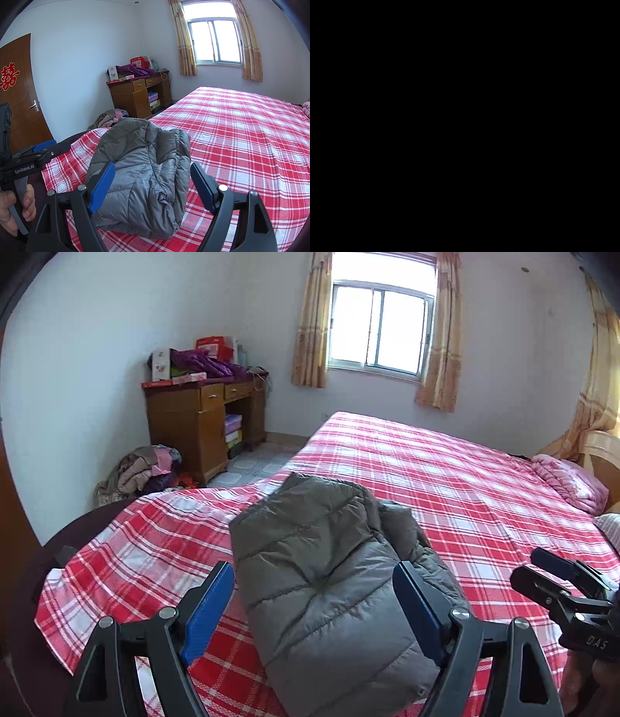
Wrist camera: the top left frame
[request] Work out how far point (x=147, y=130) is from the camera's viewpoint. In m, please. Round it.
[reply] It's roughly 0.31m from the lens.
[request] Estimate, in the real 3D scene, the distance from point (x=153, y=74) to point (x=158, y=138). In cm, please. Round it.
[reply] 182cm
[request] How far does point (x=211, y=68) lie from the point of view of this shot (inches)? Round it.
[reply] I'd estimate 68in.
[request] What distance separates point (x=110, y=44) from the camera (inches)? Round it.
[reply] Somewhere near 63in.
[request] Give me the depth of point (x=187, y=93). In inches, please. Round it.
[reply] About 89in from the camera.
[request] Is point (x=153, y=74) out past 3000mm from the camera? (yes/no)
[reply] No
